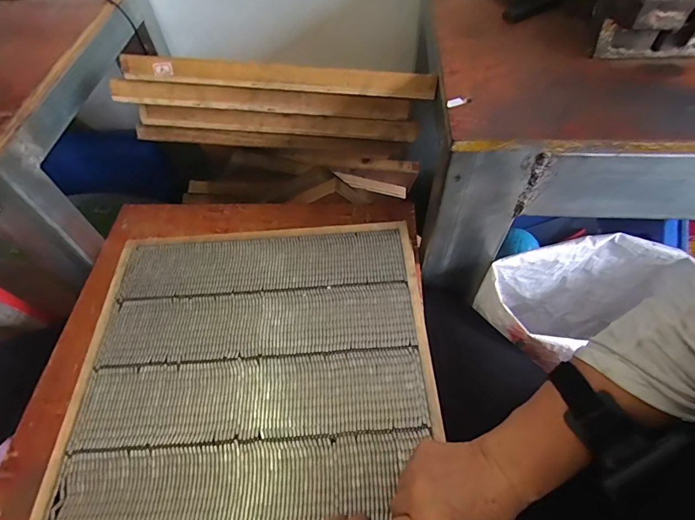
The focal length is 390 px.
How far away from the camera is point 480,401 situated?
0.553 meters

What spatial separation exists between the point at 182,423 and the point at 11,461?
0.224 metres

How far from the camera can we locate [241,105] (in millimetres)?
534

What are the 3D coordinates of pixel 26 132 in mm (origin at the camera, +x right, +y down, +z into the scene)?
(-399, -159, 482)

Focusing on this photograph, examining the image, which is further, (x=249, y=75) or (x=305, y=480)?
(x=249, y=75)

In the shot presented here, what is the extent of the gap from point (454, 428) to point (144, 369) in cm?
42.7

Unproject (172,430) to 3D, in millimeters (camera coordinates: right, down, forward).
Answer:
(-183, 179, 407)

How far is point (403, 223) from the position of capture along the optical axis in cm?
55.2

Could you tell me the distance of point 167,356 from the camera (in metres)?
0.454

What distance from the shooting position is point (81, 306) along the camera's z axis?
560 millimetres

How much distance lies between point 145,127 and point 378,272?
40.5 centimetres

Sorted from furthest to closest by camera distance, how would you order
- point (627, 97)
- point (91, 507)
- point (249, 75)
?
point (249, 75), point (627, 97), point (91, 507)

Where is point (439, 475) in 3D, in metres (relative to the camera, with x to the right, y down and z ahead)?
(0.071, 0.166, 0.299)

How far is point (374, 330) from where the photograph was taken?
463mm

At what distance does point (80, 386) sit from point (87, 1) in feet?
1.980

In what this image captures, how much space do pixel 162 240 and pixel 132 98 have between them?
0.193 meters

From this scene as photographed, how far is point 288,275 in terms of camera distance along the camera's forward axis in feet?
1.686

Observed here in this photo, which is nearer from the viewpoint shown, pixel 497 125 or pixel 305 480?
pixel 305 480

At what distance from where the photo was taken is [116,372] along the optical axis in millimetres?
445

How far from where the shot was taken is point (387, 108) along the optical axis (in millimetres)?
550

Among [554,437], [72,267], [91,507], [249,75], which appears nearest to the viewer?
[554,437]

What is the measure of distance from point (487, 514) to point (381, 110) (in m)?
0.484

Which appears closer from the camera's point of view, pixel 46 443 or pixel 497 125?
pixel 497 125
